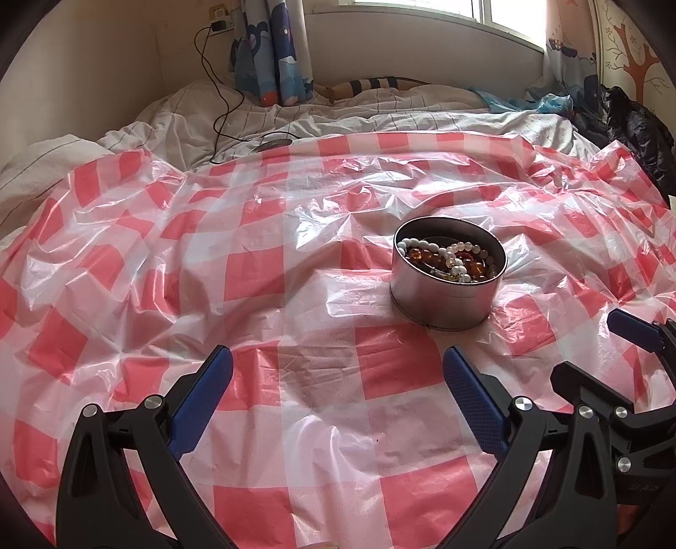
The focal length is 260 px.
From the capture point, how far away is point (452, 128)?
53.8cm

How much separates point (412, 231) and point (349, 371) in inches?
5.35

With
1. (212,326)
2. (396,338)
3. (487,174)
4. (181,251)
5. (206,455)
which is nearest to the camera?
(206,455)

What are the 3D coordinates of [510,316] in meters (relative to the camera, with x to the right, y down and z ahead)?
(0.146, 0.034, 0.181)

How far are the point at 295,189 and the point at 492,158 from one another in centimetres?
38.7

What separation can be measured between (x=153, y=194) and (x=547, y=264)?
1.818 feet

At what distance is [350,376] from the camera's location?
0.548ft

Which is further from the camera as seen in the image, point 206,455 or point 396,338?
point 396,338

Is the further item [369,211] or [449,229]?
[369,211]

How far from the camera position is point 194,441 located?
6.6cm

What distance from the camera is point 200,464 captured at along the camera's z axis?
0.12m

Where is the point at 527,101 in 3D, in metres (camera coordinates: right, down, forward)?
(0.901, -0.820, 0.763)

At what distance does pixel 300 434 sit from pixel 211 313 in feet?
0.42

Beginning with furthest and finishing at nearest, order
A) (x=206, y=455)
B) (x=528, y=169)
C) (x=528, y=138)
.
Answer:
(x=528, y=138) → (x=528, y=169) → (x=206, y=455)

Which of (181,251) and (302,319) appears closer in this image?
(302,319)

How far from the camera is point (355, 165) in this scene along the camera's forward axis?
1.252ft

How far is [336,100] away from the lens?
0.74 m

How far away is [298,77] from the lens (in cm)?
65.5

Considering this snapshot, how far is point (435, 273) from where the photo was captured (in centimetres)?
19.7

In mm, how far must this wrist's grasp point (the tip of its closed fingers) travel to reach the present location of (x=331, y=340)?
51

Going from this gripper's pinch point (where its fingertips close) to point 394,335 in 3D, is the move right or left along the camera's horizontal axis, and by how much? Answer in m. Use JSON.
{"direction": "right", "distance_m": 0.043}

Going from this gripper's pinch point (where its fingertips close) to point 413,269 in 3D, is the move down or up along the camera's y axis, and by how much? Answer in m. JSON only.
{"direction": "up", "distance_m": 0.039}

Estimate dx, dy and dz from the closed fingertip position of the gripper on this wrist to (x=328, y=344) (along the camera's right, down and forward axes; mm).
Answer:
(-5, 14, 48)

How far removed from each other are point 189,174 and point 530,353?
62.2 centimetres

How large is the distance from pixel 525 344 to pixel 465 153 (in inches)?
15.62

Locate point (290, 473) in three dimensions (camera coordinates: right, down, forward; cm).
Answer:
(-2.6, 11.4, 11.6)

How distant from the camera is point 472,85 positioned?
0.78 metres
